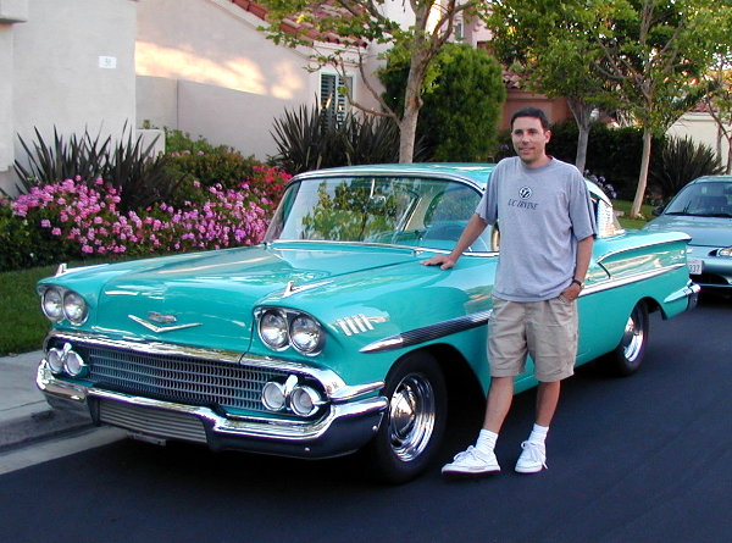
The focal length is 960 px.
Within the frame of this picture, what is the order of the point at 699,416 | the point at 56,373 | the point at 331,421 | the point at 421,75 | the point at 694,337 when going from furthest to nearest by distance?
the point at 421,75 → the point at 694,337 → the point at 699,416 → the point at 56,373 → the point at 331,421

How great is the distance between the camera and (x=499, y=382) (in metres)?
4.93

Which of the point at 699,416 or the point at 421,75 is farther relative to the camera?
the point at 421,75

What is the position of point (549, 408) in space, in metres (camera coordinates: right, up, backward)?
(0.96, -0.71, -5.00)

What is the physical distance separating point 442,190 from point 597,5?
762 cm

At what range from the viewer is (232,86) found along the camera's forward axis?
54.8 ft

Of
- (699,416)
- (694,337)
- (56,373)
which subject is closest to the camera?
(56,373)

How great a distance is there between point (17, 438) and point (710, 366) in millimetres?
5185

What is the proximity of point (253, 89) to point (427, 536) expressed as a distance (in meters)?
13.7

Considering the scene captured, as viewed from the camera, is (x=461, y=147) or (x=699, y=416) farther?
(x=461, y=147)

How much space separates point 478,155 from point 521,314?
45.2 feet

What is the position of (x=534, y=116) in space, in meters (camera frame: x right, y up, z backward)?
(0.86, 0.79, -4.86)

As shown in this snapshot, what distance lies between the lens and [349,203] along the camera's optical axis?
19.4ft

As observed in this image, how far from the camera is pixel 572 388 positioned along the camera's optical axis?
680 centimetres

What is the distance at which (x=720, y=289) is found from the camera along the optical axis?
1039cm

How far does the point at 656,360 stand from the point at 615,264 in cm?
174

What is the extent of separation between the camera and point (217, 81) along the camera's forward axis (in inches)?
651

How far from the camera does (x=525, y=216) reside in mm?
4824

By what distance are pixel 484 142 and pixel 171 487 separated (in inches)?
569

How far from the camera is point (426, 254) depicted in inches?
213

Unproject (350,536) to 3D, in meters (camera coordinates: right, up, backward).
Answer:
(-0.07, -1.15, -4.16)

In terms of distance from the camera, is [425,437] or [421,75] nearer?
[425,437]

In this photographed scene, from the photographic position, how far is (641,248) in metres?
6.82
